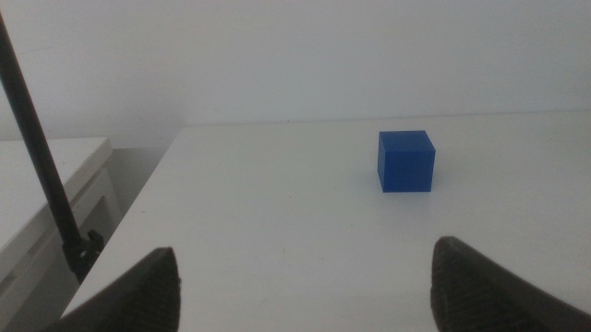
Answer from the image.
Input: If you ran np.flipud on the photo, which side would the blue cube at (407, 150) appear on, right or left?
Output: right
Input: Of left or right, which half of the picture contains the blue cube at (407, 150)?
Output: right
